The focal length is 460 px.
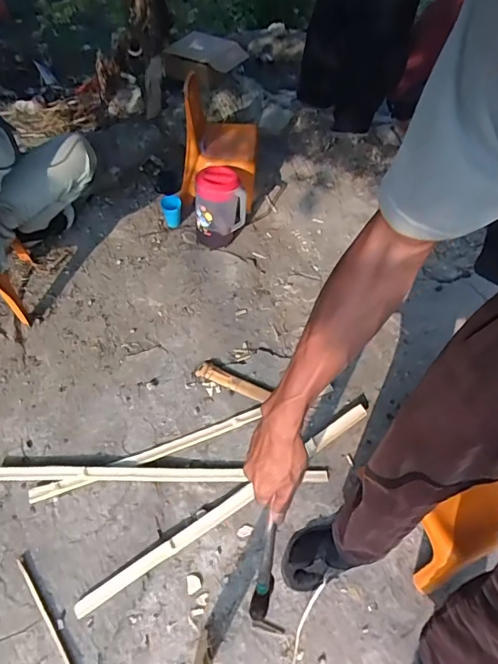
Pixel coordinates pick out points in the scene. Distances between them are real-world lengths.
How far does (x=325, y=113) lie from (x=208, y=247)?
3.564 ft

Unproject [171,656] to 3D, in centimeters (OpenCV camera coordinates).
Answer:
(-17.3, 72.1, 104.1)

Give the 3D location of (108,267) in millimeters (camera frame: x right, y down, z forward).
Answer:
(-523, -243, 1693)

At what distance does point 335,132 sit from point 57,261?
1.50 meters

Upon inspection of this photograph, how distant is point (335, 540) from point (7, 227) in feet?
4.14

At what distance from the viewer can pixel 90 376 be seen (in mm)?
1410

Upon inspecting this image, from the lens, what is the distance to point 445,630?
900 mm

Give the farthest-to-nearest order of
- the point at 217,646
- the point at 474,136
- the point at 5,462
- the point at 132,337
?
the point at 132,337
the point at 5,462
the point at 217,646
the point at 474,136

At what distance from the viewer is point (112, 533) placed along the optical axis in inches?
46.27

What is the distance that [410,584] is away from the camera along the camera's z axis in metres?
1.18

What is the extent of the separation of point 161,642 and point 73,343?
87.2cm

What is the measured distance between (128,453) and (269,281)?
0.82 meters

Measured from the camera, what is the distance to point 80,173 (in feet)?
4.51

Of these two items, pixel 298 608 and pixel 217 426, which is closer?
pixel 298 608

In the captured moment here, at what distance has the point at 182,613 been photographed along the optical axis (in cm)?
109.3

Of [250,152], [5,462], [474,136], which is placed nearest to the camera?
[474,136]

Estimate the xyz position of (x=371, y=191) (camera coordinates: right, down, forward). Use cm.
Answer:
(57.3, -66.2, 214.4)

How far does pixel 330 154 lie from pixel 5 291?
1602mm

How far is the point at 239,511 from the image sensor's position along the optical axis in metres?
1.22

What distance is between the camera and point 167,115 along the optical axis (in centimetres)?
202.7

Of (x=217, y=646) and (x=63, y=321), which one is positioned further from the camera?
(x=63, y=321)

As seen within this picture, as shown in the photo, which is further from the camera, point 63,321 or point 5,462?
point 63,321

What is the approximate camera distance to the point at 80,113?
7.334ft
